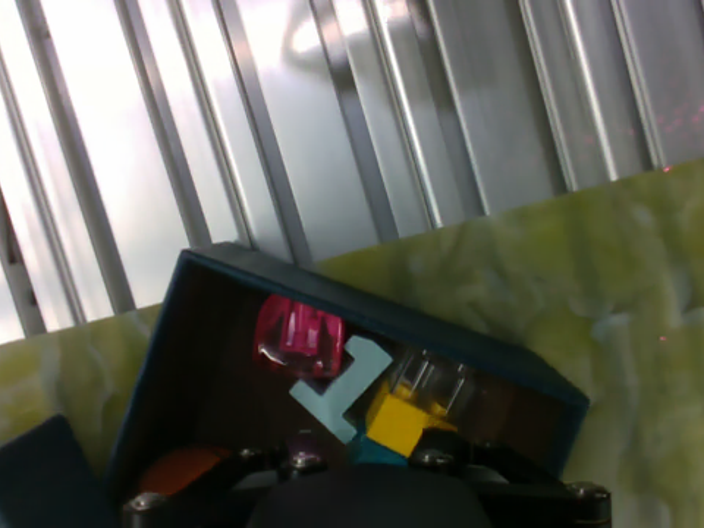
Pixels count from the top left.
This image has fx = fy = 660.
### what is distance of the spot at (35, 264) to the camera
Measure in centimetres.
About 29.3 centimetres

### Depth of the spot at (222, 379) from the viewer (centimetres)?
About 28.6 centimetres

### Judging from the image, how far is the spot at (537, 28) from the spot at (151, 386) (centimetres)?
About 21.2 centimetres

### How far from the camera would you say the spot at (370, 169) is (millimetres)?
About 288 millimetres

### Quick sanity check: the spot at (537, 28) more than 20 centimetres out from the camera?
Yes

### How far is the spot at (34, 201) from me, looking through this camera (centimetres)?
About 29.1 centimetres

